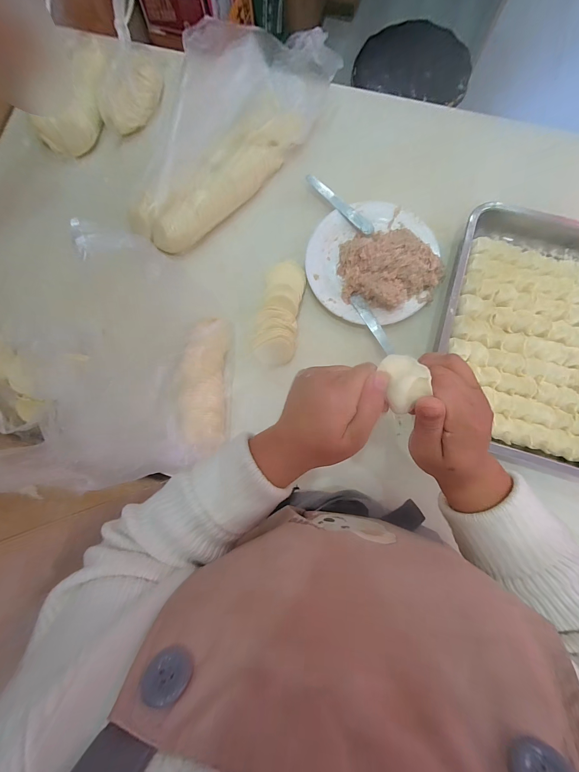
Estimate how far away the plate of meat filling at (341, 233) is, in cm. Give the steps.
Opposite edges: (304, 255), (440, 254)
Actual span ≈ 22.8 cm
Span in pixels = sqrt((440 - 304)^2 + (255 - 254)^2) = 136 px
Focal length ≈ 300 px
Distance from the camera = focal length * actual span / span in pixels = 300 * 22.8 / 136 = 50.3 cm
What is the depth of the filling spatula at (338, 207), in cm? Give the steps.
Opposite edges: (307, 177), (373, 233)
Actual span ≈ 15.4 cm
Span in pixels = sqrt((373 - 307)^2 + (233 - 177)^2) = 87 px
Distance from the camera = focal length * actual span / span in pixels = 300 * 15.4 / 87 = 53.1 cm
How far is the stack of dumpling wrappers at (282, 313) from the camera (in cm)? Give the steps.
Opposite edges: (287, 261), (271, 366)
Actual span ≈ 17.8 cm
Span in pixels = sqrt((287 - 271)^2 + (366 - 261)^2) = 106 px
Distance from the camera = focal length * actual span / span in pixels = 300 * 17.8 / 106 = 50.4 cm
